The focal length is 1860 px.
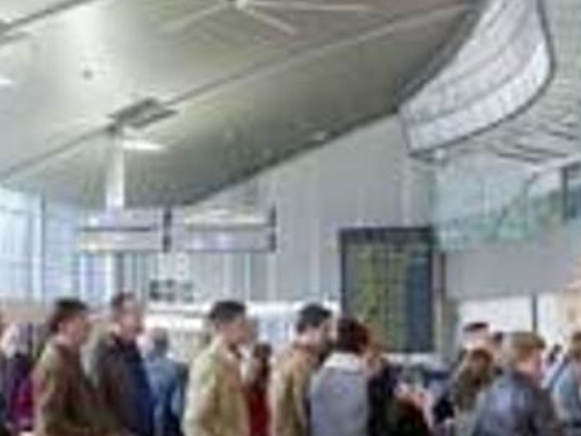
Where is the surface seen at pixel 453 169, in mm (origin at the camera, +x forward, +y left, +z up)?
(43048, -3763, 1131)

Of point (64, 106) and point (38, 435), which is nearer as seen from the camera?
point (38, 435)

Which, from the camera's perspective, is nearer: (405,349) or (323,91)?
(405,349)

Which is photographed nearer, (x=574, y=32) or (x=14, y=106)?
(x=574, y=32)

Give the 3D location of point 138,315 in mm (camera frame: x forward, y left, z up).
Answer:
(9594, 787, -506)

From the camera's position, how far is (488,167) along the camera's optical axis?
3993 centimetres

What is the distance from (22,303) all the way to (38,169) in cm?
1273

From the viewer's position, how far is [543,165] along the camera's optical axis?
34592 mm

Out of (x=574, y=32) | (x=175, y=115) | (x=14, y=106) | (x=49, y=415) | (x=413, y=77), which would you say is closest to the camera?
(x=49, y=415)

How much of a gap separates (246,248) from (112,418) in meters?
19.3

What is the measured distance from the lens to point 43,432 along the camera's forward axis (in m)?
8.86

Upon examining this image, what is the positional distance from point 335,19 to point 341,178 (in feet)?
56.9

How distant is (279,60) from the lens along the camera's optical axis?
30.9 m

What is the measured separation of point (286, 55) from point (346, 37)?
1.03 metres

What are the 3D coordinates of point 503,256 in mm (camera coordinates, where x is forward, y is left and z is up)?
(38948, -4460, -800)

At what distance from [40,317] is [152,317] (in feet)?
13.3

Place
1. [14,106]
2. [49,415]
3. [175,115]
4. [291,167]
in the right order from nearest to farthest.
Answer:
1. [49,415]
2. [14,106]
3. [175,115]
4. [291,167]

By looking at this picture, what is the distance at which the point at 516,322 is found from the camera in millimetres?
39316

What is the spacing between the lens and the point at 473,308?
40618mm

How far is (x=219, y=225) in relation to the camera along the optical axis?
92.7 ft

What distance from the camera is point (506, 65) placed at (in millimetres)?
30695

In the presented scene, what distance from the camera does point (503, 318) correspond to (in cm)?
3972

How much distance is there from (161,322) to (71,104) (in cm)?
591
